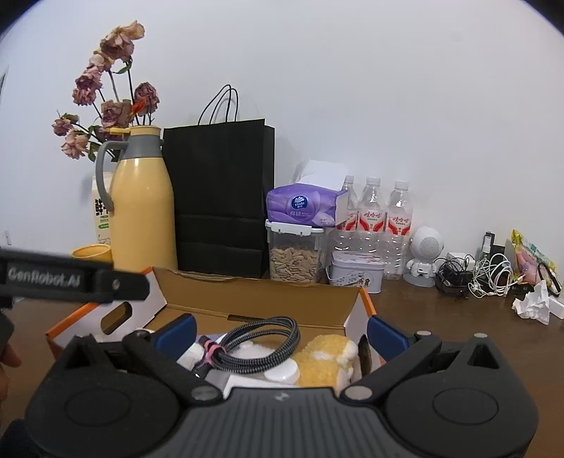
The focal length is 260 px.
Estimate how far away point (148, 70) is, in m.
0.558
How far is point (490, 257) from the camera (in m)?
0.505
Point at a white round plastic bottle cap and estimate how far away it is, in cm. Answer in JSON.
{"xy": [286, 372], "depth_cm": 19.7}
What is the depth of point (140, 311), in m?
0.336
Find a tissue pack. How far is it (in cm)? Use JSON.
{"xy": [298, 202], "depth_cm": 46.7}
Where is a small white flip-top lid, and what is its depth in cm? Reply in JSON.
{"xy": [282, 228], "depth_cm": 48.4}
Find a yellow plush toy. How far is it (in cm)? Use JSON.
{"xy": [326, 361], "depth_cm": 21.7}
